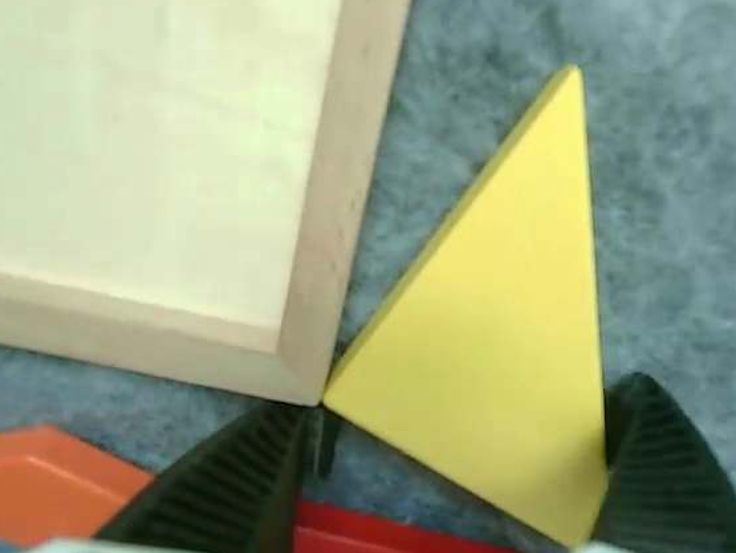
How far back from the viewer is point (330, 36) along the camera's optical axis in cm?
8.7

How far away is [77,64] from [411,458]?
0.292ft

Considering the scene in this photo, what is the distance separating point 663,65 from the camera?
9.0 centimetres

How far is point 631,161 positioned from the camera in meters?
0.095

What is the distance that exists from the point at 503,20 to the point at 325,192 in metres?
0.037

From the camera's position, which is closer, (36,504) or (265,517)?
(265,517)

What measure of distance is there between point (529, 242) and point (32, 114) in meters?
0.080

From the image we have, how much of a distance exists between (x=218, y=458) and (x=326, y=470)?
0.093 ft

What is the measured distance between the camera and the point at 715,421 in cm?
11.1

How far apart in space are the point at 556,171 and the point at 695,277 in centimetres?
3.4

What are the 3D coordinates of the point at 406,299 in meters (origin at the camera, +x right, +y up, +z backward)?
(0.006, -0.004, -0.097)

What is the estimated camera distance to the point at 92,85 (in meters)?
0.092

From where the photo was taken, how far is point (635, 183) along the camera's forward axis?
9.6cm

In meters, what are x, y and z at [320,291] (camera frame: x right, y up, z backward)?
(-0.008, -0.002, -0.097)

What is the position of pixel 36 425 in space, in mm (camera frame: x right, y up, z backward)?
(-63, -28, -117)

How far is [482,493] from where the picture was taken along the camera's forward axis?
109 millimetres

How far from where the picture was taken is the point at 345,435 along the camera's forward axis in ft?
0.379

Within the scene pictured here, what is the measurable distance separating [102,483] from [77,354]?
0.028m

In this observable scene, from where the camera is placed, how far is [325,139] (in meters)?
0.090

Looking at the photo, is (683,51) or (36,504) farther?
(36,504)
